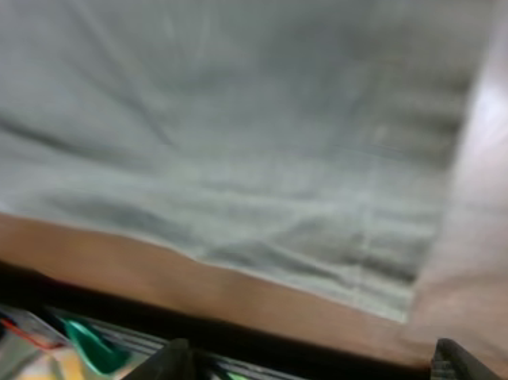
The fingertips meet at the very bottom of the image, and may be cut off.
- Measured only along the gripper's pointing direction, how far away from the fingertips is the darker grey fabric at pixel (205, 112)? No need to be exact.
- Roughly 7 centimetres ahead of the tips.
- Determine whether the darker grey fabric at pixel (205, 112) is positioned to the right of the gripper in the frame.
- No
